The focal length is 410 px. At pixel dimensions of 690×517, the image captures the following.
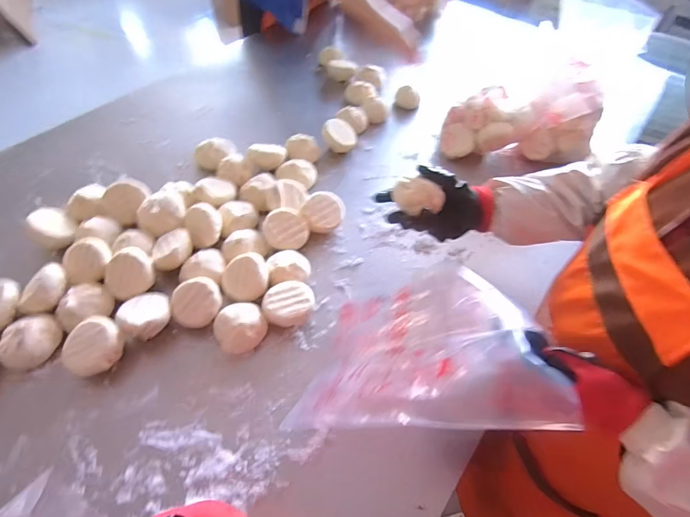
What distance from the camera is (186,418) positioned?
56.5 centimetres

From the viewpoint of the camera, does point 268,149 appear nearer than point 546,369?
No

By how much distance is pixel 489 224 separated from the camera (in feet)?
2.130

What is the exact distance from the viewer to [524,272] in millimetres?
747

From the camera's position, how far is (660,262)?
1.275 ft

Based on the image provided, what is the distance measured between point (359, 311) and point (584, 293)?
1.023 feet

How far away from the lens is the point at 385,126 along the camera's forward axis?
1.018 m

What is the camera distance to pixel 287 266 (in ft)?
2.242

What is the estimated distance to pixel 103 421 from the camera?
0.557 m

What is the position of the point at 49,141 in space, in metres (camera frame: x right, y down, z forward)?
(-0.620, -0.246, 0.857)

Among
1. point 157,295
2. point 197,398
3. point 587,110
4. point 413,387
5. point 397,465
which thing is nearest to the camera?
point 413,387

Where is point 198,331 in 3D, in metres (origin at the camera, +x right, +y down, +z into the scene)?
(-0.233, 0.116, 0.652)

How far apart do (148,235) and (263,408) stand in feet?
1.240

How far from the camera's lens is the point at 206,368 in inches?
23.98

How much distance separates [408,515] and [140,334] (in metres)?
0.441

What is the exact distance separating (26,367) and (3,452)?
11.1 centimetres

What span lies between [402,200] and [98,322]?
47.6cm

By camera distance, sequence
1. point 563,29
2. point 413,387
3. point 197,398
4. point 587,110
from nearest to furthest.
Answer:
point 413,387 < point 197,398 < point 587,110 < point 563,29

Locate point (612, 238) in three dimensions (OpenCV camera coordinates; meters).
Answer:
(0.298, -0.022, 0.456)

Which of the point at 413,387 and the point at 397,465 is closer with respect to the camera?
the point at 413,387

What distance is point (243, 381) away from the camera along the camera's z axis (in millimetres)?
599

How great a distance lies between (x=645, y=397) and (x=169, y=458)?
1.804ft

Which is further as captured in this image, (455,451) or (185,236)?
(185,236)
